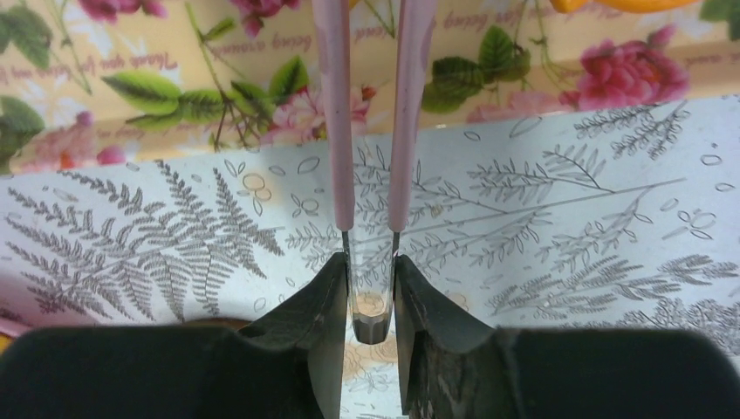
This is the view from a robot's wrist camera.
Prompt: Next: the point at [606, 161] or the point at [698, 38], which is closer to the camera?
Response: point at [698, 38]

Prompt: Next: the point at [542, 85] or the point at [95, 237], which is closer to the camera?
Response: point at [542, 85]

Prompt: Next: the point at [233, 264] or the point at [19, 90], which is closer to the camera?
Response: point at [19, 90]

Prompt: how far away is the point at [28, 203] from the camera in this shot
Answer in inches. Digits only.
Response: 6.5

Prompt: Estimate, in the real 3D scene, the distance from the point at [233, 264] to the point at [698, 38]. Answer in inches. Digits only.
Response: 7.5

